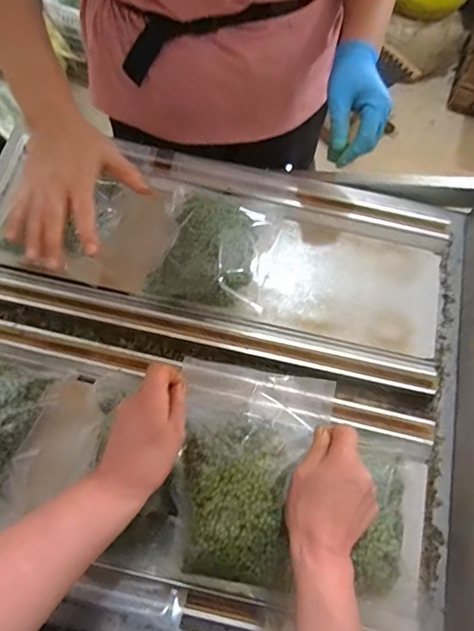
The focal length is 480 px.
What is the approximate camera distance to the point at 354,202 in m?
0.686

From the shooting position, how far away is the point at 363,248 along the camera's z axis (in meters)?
0.662

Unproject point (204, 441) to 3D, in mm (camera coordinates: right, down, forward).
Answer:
(-32, 123, 468)

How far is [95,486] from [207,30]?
1.664ft

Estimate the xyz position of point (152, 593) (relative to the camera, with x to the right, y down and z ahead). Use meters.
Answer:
(-0.084, 0.279, 0.482)

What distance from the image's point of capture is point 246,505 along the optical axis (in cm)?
44.9

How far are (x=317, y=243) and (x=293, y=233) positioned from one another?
37mm

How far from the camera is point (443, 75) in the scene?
71.48 inches

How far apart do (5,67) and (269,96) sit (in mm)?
313

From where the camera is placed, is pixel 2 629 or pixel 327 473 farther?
pixel 327 473

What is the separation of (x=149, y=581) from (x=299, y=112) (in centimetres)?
63.2

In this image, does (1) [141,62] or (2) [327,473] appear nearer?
(2) [327,473]

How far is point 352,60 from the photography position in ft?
1.866

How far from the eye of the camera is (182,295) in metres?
0.587

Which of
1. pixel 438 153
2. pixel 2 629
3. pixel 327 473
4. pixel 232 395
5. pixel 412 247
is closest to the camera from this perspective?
pixel 2 629

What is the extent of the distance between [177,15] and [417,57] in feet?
4.947

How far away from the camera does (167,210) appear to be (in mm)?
639

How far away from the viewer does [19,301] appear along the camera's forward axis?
1.999ft

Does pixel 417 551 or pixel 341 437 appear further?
pixel 417 551

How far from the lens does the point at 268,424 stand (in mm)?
485

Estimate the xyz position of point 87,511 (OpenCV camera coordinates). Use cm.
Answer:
(-12.3, 16.2, 39.4)

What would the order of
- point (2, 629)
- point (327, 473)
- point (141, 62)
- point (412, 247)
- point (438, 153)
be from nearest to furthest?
point (2, 629)
point (327, 473)
point (141, 62)
point (412, 247)
point (438, 153)

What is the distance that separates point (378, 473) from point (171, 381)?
237mm
